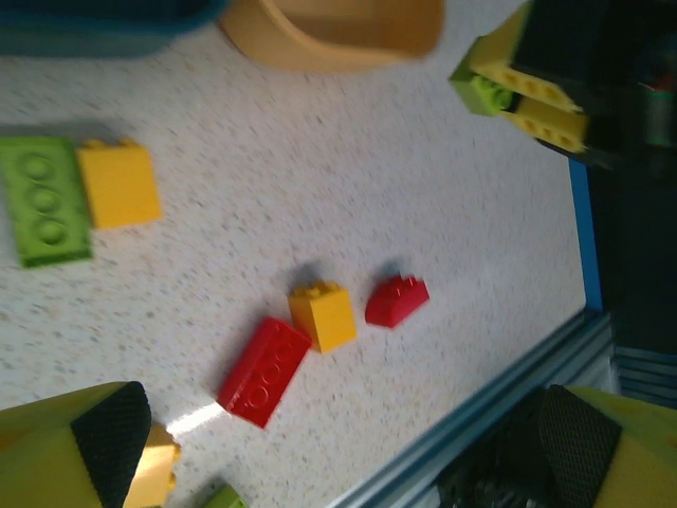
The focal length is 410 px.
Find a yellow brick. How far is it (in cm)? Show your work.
Pixel: (117, 185)
Edges: (112, 146), (128, 224)
Apparent size = √((128 - 112)² + (224 - 146)²) = 80 px
Real size ≈ 3.9 cm
Depth = focal length × real size / apparent size = 410 × 3.9 / 80 = 20.0 cm
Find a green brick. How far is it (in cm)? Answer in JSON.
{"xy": [44, 201], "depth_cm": 20.4}
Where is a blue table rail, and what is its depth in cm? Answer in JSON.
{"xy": [497, 407], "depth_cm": 44.5}
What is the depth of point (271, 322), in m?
0.270
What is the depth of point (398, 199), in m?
0.360
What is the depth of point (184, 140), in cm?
25.3
